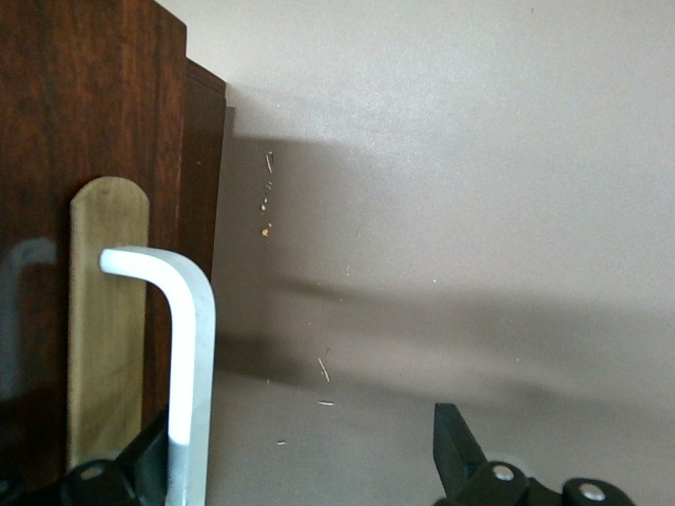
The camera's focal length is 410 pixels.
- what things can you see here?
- handle, wooden panel, gripper fingers, bits of debris, grey surface
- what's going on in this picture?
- a white bent handle on a tan plate is fixed to a dark brown wooden piece, with black gripper fingers at the bottom and small bits of debris scattered on a plain grey surface.
- How far away from the viewer does the handle at <192, 349> sit? Roughly is fine.
- Around 5 in.
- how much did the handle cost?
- can't tell from a photo
